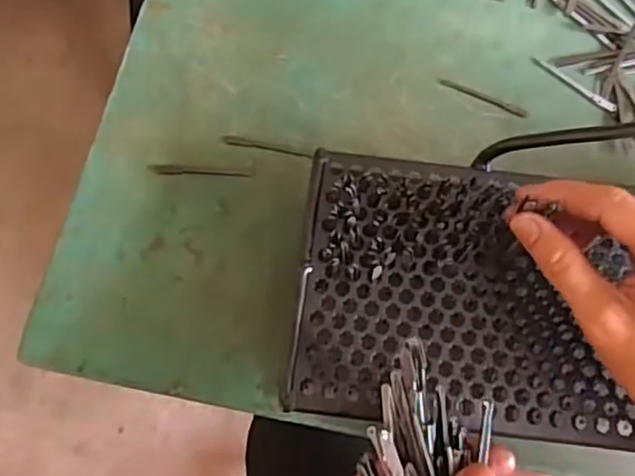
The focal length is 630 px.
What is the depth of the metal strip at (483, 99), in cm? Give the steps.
Edges: (438, 80), (527, 116)
True span ~ 7.0 cm
Span in pixels = sqrt((527 - 438)**2 + (116 - 80)**2) = 96 px
Distance = focal length * true span / span in pixels = 630 * 7.0 / 96 = 45.9 cm
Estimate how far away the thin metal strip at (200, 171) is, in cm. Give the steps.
Edges: (150, 169), (248, 172)
True span ~ 6.8 cm
Span in pixels = sqrt((248 - 150)**2 + (172 - 169)**2) = 98 px
Distance = focal length * true span / span in pixels = 630 * 6.8 / 98 = 43.7 cm
